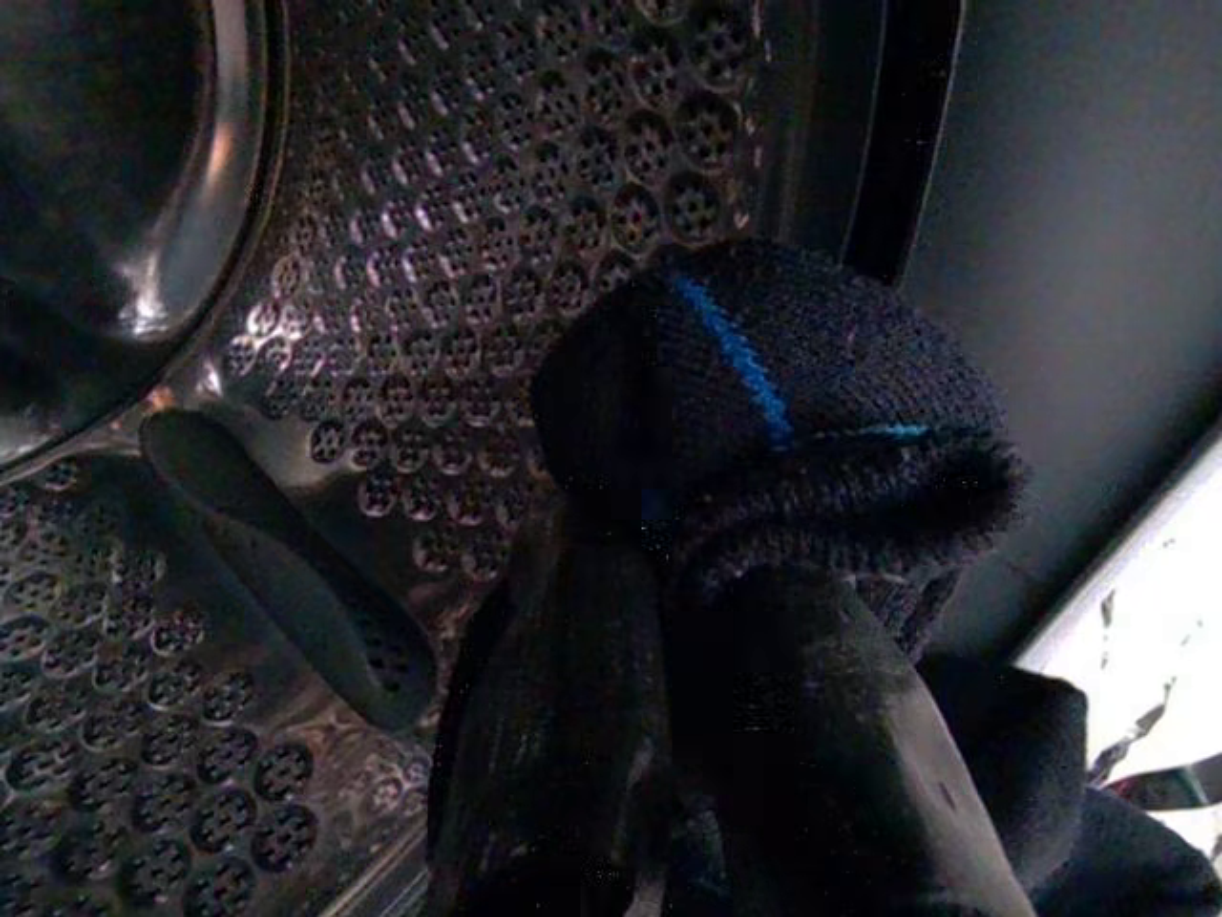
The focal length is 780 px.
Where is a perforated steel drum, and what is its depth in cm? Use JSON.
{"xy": [440, 287], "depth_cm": 40.4}
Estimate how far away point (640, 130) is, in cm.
32.1
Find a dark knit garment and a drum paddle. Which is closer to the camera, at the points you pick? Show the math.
Dark knit garment: at (785, 402), depth: about 7.3 cm
Drum paddle: at (287, 574), depth: about 36.7 cm
Compare the depths: 7.3 < 36.7
Closer: dark knit garment
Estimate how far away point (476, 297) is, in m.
0.390
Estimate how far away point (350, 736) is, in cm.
34.6
